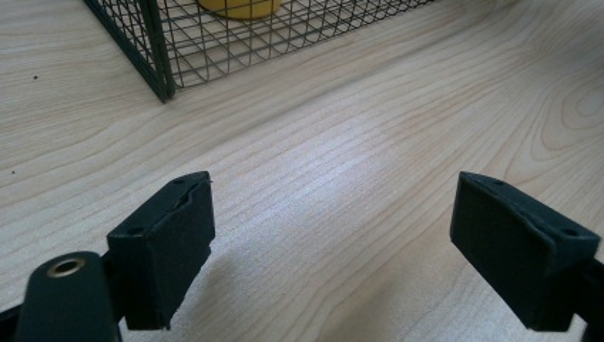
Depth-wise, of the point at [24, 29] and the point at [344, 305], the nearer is the point at [344, 305].
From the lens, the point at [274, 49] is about 190 millimetres away.
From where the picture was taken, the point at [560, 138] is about 177 millimetres away.
